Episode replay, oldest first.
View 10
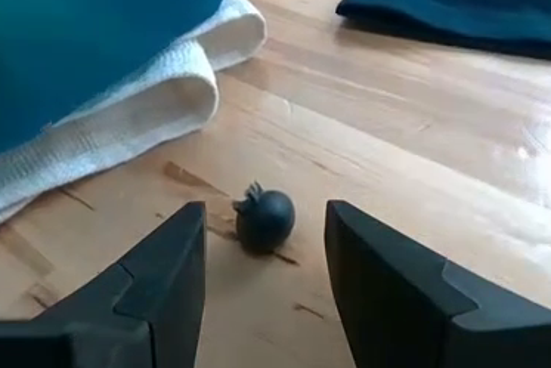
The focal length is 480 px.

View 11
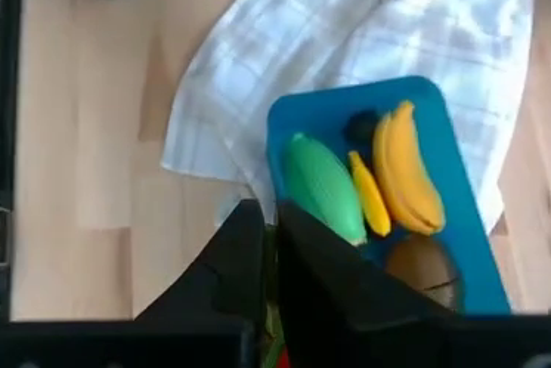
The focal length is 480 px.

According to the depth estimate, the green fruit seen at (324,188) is 34 centimetres from the camera.
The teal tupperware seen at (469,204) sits 33 centimetres from the camera.
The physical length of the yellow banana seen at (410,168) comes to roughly 9 centimetres.
